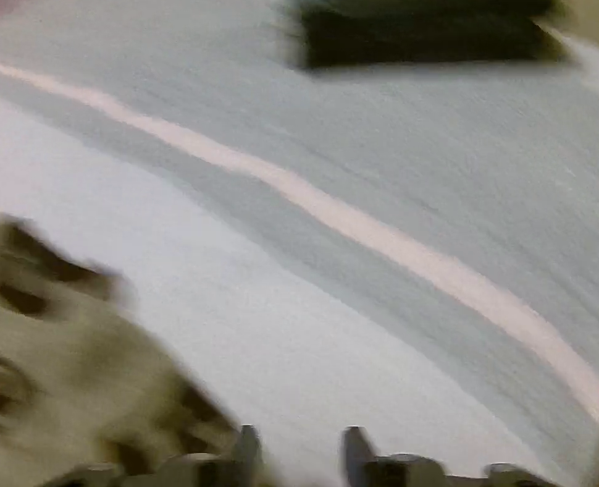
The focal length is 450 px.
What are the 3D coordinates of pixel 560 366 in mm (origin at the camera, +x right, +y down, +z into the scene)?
(160, 69, 239)

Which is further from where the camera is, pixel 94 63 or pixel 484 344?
pixel 94 63

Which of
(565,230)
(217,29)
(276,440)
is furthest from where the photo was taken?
(217,29)

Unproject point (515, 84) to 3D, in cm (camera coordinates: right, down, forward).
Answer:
(22.2, -17.1, 41.9)

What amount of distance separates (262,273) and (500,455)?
7.14 inches

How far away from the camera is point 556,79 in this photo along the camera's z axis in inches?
16.92

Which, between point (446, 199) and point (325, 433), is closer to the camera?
point (325, 433)

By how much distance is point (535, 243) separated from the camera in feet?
0.980

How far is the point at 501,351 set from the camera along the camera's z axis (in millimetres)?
248

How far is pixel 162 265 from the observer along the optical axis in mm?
306

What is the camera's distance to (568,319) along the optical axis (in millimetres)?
259

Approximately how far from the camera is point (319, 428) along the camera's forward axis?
0.733 ft

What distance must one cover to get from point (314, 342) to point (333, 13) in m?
0.311

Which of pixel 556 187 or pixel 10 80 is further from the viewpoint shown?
pixel 10 80

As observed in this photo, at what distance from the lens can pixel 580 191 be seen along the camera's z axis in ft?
1.093

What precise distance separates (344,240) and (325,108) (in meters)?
0.159

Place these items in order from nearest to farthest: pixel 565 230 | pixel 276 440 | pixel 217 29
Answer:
pixel 276 440 → pixel 565 230 → pixel 217 29

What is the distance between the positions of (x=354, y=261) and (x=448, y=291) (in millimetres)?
63

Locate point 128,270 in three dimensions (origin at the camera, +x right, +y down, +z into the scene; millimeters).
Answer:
(-120, 17, 307)

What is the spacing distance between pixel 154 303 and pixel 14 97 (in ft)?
1.617

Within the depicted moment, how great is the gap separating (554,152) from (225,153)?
0.291m

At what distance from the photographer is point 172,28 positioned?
580 mm

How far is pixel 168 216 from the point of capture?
0.339m
